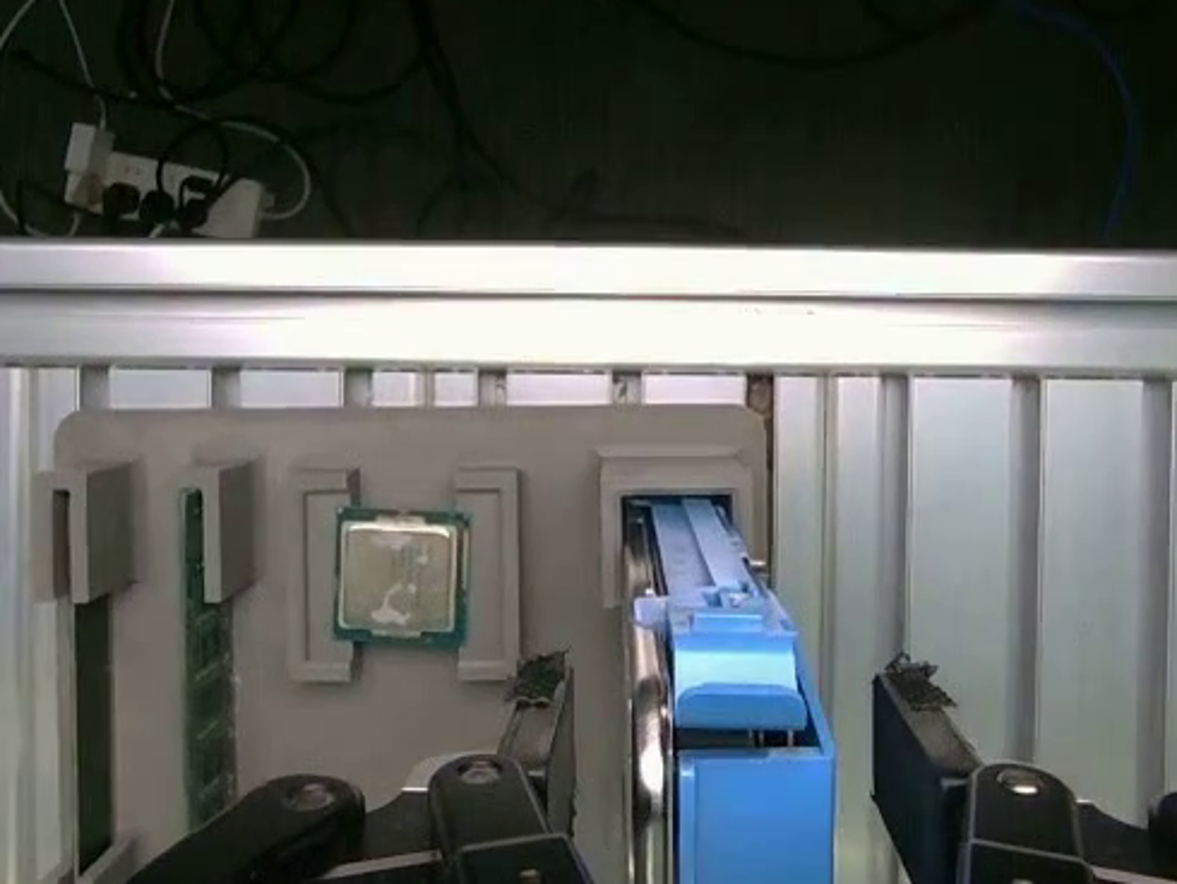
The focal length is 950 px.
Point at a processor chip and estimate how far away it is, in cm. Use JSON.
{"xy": [399, 560], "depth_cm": 26.1}
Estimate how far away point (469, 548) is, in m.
0.26
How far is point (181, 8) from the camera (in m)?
1.11
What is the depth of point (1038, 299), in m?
0.28
